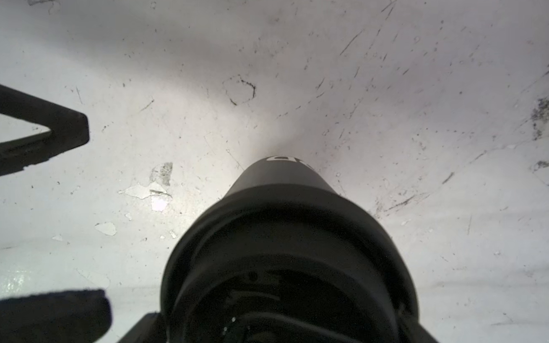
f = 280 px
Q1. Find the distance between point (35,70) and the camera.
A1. That's 22 cm.

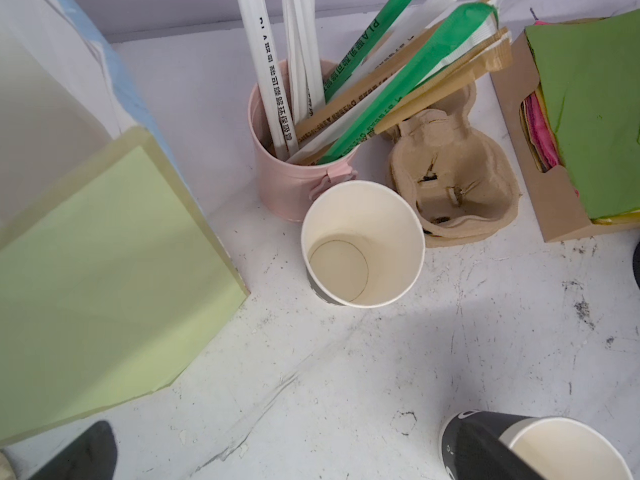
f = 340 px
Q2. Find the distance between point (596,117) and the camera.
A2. That's 38 cm.

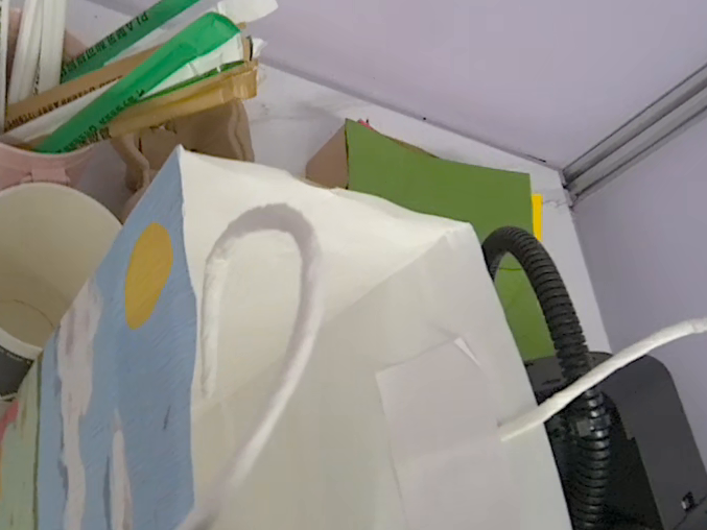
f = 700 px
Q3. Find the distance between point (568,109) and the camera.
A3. That's 82 cm.

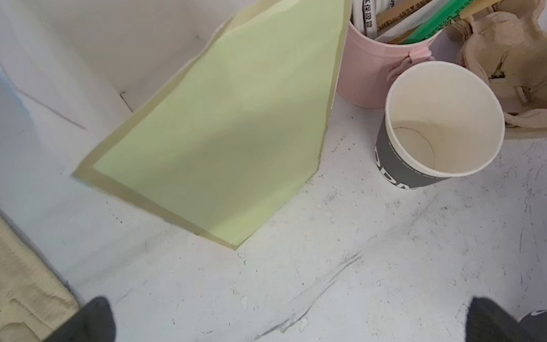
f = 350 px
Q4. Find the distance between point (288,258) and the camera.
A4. That's 35 cm.

